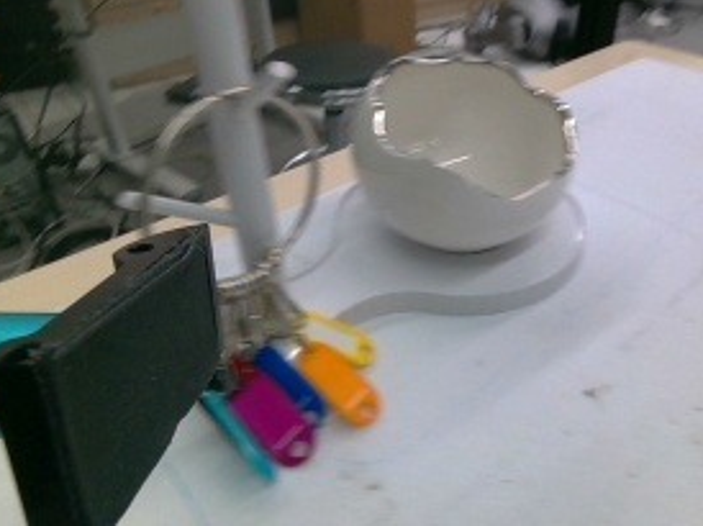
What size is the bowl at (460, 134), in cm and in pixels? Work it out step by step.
Actual size ~ 13.3 cm
Edge pixels: (352, 152), (575, 152)
Apparent size = 575 - 352 = 223 px
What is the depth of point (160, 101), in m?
2.17
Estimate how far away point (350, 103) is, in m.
1.17
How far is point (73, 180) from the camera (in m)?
1.65
